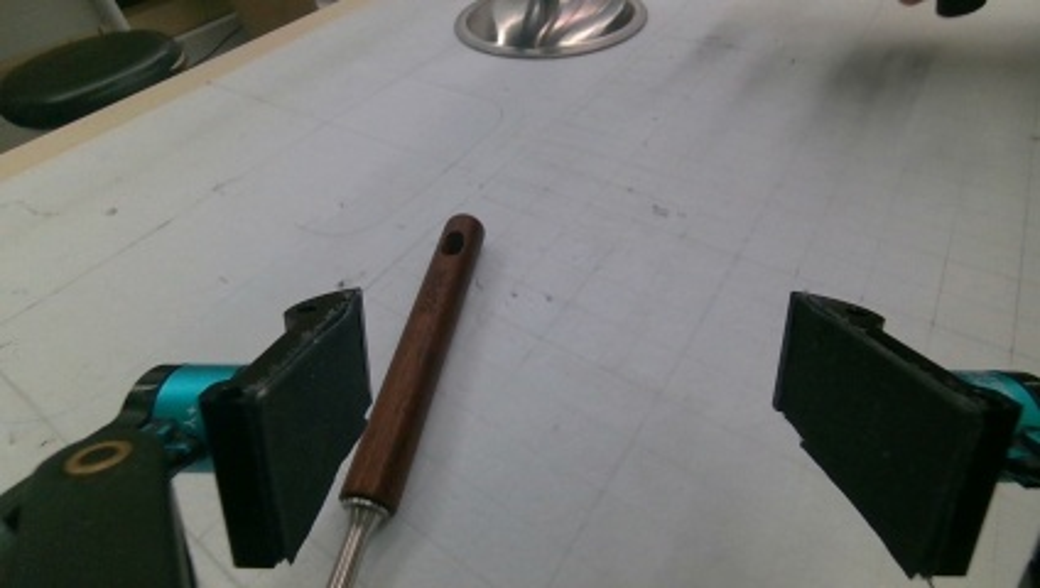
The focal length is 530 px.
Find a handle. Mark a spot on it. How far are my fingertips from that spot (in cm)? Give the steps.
Where the fingertips would meet: at (565, 329), depth ≈ 11.4 cm
Handle: at (376, 476), depth ≈ 15.3 cm
Forward = object depth - fingertip depth = 15.3 - 11.4 = 3.9 cm
Right of the fingertips ≈ -5.1 cm
Down from the fingertips ≈ 4.5 cm
Straight-line distance = √(forward² + right² + down²) = √(3.9² + (-5.1)² + 4.5²) = 7.8 cm
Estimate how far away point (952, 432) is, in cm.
6.2
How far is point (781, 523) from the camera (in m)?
0.151
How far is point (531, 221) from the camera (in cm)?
25.0
